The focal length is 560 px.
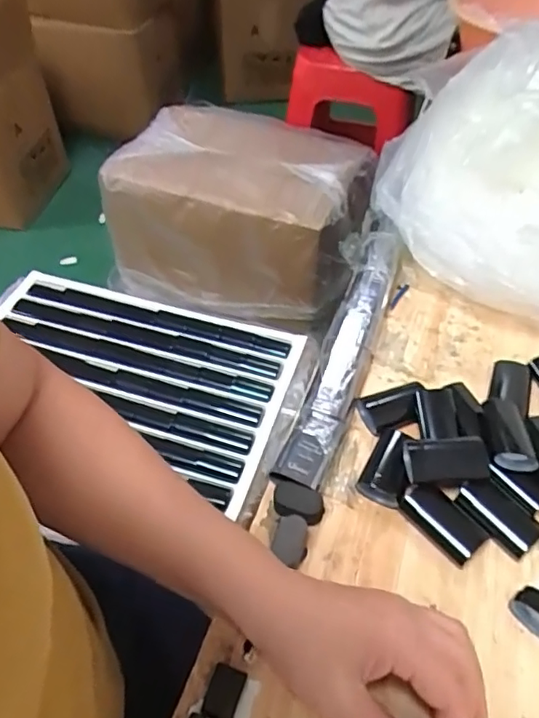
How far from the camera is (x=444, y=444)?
0.423 meters

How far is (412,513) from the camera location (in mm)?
408

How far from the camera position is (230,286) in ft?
4.330

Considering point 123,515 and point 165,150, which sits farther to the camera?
point 165,150

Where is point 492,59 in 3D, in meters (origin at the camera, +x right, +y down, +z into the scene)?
(0.269, -0.363, 0.670)

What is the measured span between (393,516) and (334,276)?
2.776 feet

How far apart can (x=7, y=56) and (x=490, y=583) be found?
1.696 metres

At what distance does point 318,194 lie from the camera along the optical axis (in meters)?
1.210

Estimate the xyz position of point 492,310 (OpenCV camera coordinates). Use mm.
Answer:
(221, -48, 550)

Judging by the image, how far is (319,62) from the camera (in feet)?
4.711

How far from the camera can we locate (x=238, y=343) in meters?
0.901

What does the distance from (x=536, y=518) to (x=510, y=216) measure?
25.3 cm

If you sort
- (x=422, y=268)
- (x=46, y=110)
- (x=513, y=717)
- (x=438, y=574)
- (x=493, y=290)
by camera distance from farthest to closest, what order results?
(x=46, y=110) → (x=422, y=268) → (x=493, y=290) → (x=438, y=574) → (x=513, y=717)

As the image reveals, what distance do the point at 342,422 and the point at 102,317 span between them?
0.607m

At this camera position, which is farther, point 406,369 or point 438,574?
point 406,369

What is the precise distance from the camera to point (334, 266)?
3.897ft

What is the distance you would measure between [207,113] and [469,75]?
93.2 centimetres

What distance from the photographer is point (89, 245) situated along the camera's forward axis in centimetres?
171.8

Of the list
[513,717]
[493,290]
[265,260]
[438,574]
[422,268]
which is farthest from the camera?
[265,260]

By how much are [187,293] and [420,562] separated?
1066mm

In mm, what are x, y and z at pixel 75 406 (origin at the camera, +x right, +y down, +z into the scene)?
(-129, 31, 373)

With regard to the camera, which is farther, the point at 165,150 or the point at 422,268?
the point at 165,150

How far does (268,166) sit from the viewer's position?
1.283m
